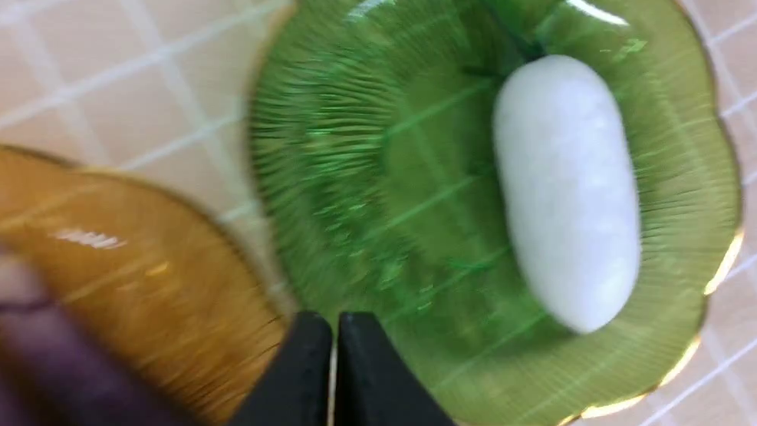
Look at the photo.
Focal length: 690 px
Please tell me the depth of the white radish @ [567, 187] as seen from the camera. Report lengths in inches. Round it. 11 in
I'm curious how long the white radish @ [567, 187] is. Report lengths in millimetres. 118 mm
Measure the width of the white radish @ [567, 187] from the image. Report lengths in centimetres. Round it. 6 cm
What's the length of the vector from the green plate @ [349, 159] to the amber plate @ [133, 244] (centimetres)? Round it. 10 cm
